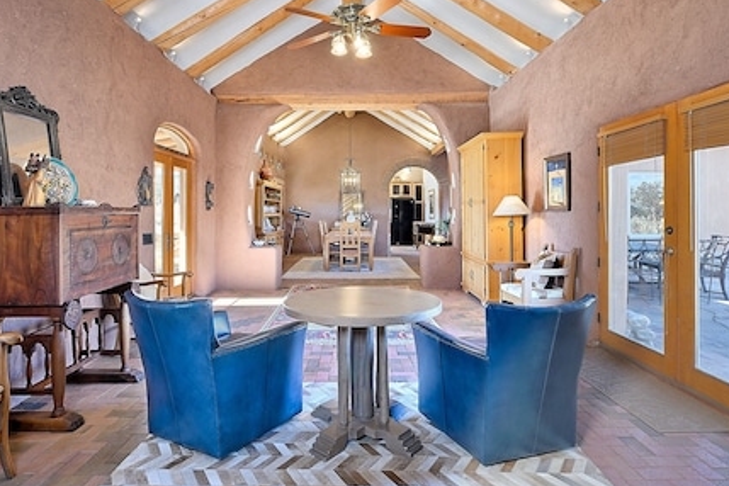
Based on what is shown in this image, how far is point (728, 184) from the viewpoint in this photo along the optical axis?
2.86 meters

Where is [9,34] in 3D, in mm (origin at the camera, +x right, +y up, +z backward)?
(-2142, 1258, -2797)

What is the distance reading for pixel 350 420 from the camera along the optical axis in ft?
8.46

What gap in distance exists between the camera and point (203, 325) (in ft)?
7.29

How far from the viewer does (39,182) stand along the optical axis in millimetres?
2658

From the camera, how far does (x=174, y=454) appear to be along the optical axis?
2428 millimetres

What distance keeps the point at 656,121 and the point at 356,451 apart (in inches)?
113

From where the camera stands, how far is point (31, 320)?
312 cm

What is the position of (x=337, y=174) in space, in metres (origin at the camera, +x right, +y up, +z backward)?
(-0.76, 1.93, -13.18)

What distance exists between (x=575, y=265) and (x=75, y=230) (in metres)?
3.99

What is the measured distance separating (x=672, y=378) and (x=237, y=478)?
282 centimetres

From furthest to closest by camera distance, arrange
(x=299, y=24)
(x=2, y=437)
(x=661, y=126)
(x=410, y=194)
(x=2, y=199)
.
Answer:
(x=410, y=194) > (x=299, y=24) > (x=661, y=126) > (x=2, y=199) > (x=2, y=437)

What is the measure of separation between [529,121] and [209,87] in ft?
13.9

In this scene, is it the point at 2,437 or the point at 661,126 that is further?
the point at 661,126

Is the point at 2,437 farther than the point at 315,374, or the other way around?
the point at 315,374

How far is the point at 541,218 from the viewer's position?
17.8ft

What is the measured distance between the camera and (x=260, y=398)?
2527 mm

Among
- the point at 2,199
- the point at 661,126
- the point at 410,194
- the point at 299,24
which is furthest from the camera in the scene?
the point at 410,194

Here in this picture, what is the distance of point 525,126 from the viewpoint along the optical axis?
574 cm

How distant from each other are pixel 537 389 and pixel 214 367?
1507mm

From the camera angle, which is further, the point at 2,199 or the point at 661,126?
the point at 661,126

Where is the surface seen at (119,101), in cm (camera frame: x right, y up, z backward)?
(-217, 126, -415)

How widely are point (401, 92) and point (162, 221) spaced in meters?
3.62
